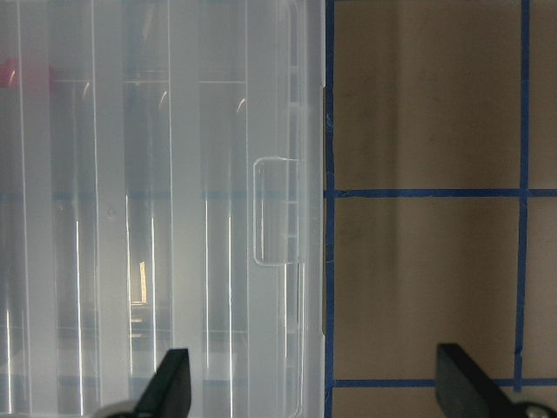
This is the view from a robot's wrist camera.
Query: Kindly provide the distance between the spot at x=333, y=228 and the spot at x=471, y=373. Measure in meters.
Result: 0.379 meters.
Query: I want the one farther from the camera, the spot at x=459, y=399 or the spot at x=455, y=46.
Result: The spot at x=455, y=46.
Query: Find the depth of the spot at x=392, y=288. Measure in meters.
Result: 0.504 meters.
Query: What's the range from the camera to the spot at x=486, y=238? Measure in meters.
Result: 0.500 meters.
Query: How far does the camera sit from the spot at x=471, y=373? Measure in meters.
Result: 0.122 meters.
